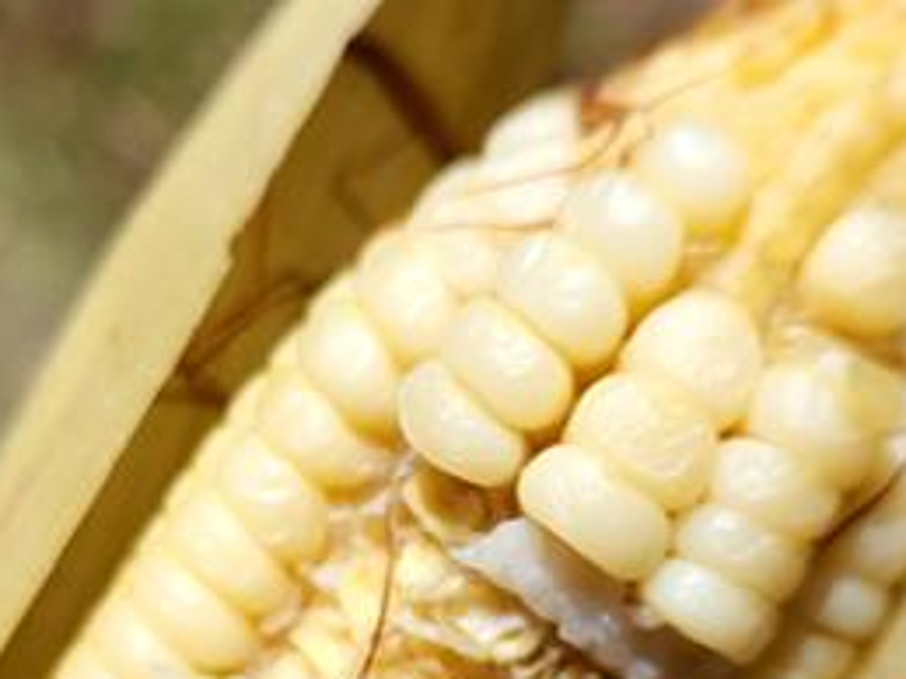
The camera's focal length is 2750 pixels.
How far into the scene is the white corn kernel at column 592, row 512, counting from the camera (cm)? About 18.6 cm
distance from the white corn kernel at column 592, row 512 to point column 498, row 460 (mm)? About 8 mm
